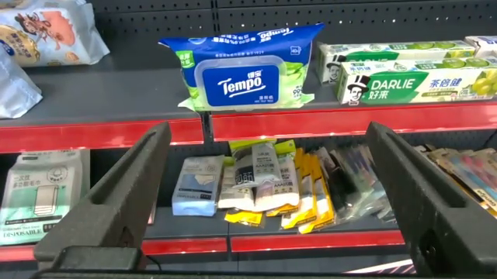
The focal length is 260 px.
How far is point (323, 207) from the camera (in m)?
0.639
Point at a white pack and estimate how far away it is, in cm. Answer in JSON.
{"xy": [43, 193], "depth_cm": 70.8}
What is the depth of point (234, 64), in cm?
31.5
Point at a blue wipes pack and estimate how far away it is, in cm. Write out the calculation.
Pixel: (245, 70)
Edge pixels: (241, 33), (248, 109)
Size in pixels = √((248 − 241)² + (109 − 33)²) = 76 px
Actual size ≈ 9.7 cm
Depth = focal length × actual size / size in pixels = 260 × 9.7 / 76 = 33.2 cm
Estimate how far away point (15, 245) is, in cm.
69.2
